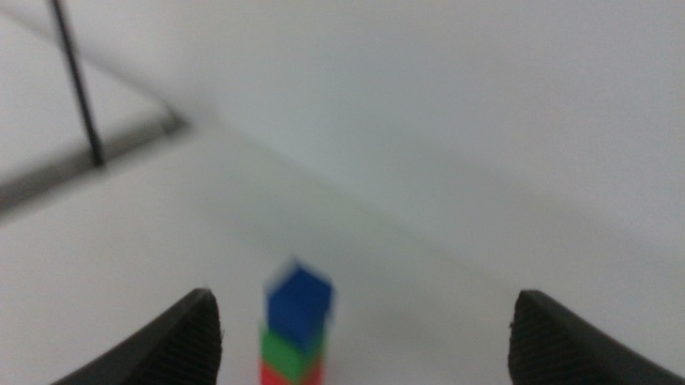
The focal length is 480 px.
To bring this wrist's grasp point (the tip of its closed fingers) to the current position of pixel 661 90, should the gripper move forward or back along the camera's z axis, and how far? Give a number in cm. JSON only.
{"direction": "forward", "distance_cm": 36.9}

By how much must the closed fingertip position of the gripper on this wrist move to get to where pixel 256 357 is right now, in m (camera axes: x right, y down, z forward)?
(-0.110, 0.166, 0.462)

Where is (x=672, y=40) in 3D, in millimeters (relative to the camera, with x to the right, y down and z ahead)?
(316, -146, 464)

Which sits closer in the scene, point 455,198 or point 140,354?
point 140,354

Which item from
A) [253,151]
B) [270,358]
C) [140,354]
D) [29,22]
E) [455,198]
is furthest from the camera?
[29,22]

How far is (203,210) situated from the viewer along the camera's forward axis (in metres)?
0.778

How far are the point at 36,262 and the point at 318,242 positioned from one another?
38.7 cm

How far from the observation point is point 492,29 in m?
0.568

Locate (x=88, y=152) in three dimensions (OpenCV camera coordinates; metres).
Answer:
(-0.440, -0.069, 0.839)

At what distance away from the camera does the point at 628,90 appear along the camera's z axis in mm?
506

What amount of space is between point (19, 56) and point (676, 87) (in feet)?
3.965

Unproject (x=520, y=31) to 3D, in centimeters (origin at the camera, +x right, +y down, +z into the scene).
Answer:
(20.1, -18.2, 55.0)

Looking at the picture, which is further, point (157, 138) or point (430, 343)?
point (157, 138)

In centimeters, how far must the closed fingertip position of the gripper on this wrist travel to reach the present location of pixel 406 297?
58.2

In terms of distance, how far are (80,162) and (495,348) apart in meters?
0.724

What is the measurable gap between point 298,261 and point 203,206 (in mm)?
190

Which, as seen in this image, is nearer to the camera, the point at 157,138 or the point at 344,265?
the point at 344,265

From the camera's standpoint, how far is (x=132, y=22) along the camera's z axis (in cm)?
102.5

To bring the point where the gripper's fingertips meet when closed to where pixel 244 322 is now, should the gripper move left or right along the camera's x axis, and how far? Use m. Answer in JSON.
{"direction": "left", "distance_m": 0.132}

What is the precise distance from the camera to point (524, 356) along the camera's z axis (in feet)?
0.364

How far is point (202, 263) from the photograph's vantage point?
688 millimetres

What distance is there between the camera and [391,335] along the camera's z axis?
0.629 metres

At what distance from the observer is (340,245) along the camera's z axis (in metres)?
0.751

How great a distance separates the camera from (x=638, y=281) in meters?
0.585

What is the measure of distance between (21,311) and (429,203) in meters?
0.559

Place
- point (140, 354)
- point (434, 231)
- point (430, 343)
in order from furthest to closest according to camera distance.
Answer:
point (434, 231), point (430, 343), point (140, 354)

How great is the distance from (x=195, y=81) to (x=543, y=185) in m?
0.706
